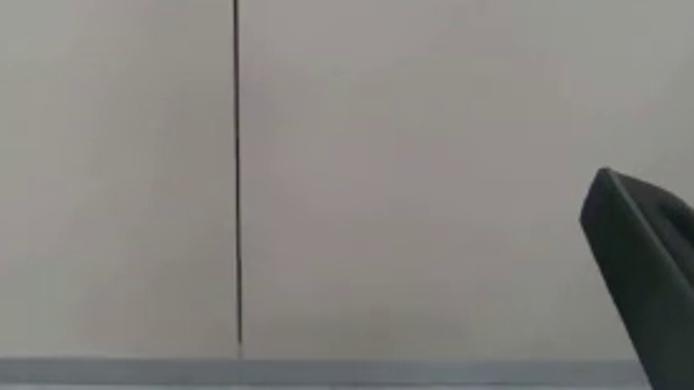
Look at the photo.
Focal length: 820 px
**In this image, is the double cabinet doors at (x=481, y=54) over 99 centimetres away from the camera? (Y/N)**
N

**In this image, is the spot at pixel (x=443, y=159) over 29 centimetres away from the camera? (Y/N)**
Y

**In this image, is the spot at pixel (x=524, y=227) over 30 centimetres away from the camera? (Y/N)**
Y

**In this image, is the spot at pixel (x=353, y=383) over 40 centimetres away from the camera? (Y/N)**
Y

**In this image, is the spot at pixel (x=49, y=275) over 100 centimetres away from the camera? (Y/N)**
N

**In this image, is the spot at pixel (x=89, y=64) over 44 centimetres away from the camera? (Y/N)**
Y

